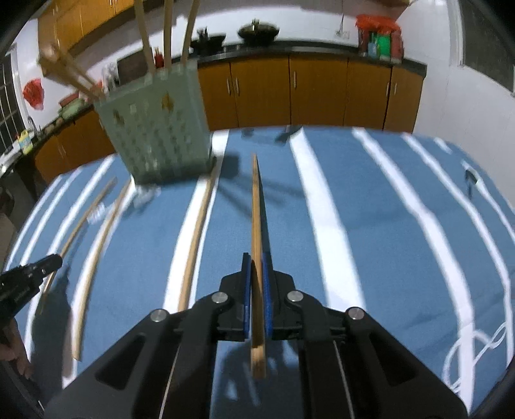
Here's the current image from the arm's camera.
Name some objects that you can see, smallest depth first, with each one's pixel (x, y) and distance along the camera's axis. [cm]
wooden cabinet: [405, 93], 102.2 cm
wooden cabinet: [368, 84], 104.3 cm
wooden cabinet: [318, 86], 110.5 cm
wooden cabinet: [261, 86], 112.3 cm
wooden cabinet: [218, 91], 113.6 cm

